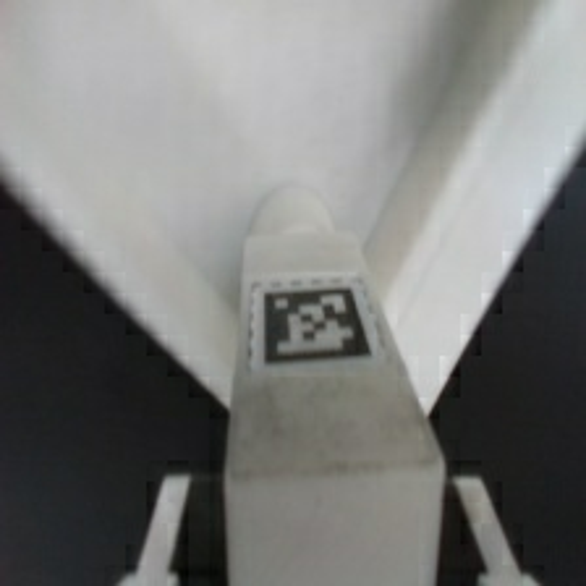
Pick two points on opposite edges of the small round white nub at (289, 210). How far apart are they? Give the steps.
Real span ≈ 2.4 cm
Edges: (256, 212), (327, 208)
Span in pixels = √((327 - 256)² + (212 - 208)²) = 71 px
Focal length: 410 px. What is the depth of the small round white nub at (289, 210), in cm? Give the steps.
Distance = focal length × real span / span in pixels = 410 × 2.4 / 71 = 13.9 cm
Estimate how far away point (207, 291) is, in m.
0.140
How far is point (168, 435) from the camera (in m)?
0.156
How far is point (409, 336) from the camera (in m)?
0.128
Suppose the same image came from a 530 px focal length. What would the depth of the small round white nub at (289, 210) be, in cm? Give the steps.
Distance = focal length × real span / span in pixels = 530 × 2.4 / 71 = 17.9 cm
